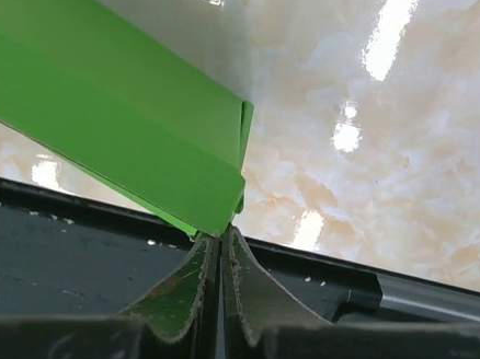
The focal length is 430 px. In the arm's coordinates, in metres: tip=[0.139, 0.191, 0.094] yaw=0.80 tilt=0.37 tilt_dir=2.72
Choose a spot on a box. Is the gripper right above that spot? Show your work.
Box: at (68, 95)
Going straight down, the gripper lands at: (245, 131)
Offset right in the picture ≈ -0.048 m
Offset up in the picture ≈ 0.047 m
Picture right, in the arm's axes = (cos(yaw), sin(yaw)) = (cos(0.80), sin(0.80)) = (0.697, 0.717)
Picture up, in the arm's axes = (-sin(yaw), cos(yaw)) = (-0.717, 0.697)
Move = offset right × picture right + offset up × picture up = -0.048 × (0.697, 0.717) + 0.047 × (-0.717, 0.697) = (-0.067, -0.002) m
Target = tip + move = (0.139, 0.191) + (-0.067, -0.002) = (0.072, 0.189) m
Distance to move = √((-0.067)² + (-0.002)²) = 0.067 m
Lined up (within 0.02 m)? 0.067 ≥ 0.02, so no
